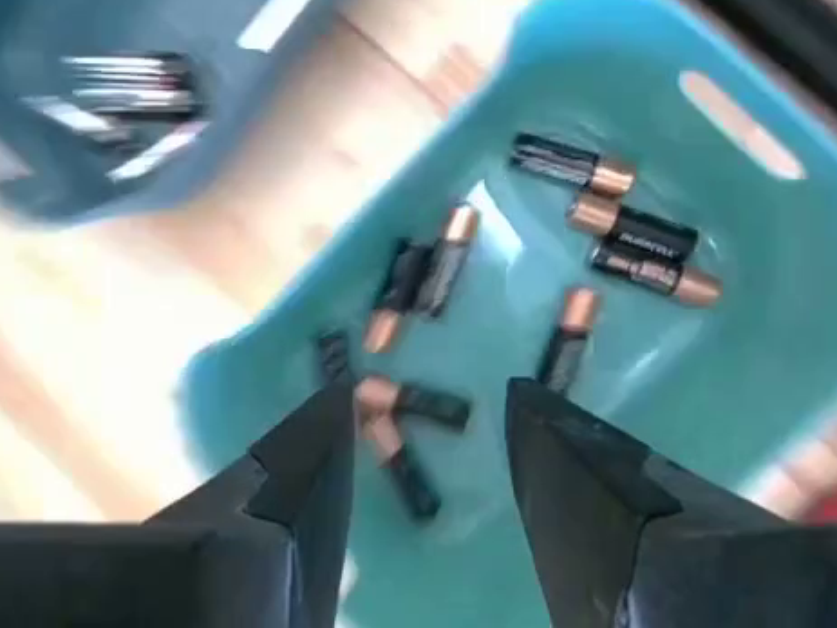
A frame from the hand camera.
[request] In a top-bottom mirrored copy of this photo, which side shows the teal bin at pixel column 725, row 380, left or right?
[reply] right
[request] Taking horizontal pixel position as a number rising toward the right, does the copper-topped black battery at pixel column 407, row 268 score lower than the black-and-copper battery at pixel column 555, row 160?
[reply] yes
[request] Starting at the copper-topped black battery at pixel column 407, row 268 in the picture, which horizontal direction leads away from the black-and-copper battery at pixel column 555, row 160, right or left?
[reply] left
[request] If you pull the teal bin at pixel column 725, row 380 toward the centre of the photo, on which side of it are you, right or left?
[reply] left
